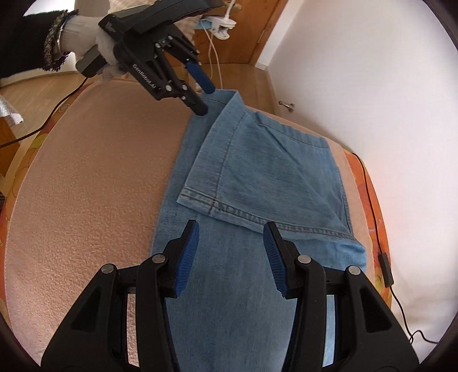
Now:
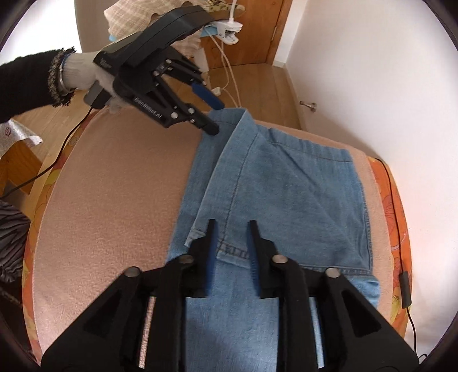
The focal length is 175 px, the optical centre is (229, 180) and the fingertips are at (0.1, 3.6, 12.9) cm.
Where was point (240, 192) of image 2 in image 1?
[229, 159]
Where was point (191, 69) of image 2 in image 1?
[189, 49]
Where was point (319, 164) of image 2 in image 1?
[300, 147]
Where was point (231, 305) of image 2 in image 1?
[226, 267]
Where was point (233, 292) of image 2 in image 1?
[229, 253]
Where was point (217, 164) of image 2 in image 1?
[209, 132]
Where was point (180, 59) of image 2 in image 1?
[180, 38]
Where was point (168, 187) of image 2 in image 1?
[160, 150]
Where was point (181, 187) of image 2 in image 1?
[173, 150]
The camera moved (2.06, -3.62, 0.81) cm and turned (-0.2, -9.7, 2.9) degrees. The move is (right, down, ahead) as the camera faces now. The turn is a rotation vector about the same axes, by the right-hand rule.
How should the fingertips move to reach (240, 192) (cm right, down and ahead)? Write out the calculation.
Match in image 1: (229, 159)
Lens distortion: small
With the camera's turn undone = (229, 159) rotated by (0.2, 9.7, -2.9) degrees = (258, 157)
Disparity in y = 157 - 192 = -35 px
Pixels from centre = 157 - 180 = -23 px
Depth = (focal length * move down - pixels from centre * move ahead) / disparity = (175 * (-3.62) - (-23) * 0.81) / (-35) = (-633.5 - (-18.63)) / (-35) = -614.87 / (-35) = 17.6 cm
Right of the camera = (x - centre x) * depth / focal length = (240 - 229) * 17.6 / 175 = 1.1 cm
Down from the camera = (y - centre y) * depth / focal length = (192 - 180) * 17.6 / 175 = 1.2 cm
From the fingertips = (right, down, depth) - fingertips = (1.1, 1.2, 17.6) - (0.1, 3.6, 12.9) = (1.0, -2.4, 4.7) cm
Between the fingers? no
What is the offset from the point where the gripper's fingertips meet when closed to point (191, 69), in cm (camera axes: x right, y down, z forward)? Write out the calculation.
Match in image 1: (189, 49)
Lens distortion: too large to triangulate
Estimated depth ~ 20.0 cm
Right of the camera ~ -5.3 cm
Down from the camera ~ -15.1 cm
From the fingertips = (right, down, depth) - fingertips = (-5.3, -15.1, 20.0) - (0.1, 3.6, 12.9) = (-5.4, -18.7, 7.1) cm
Between the fingers? no
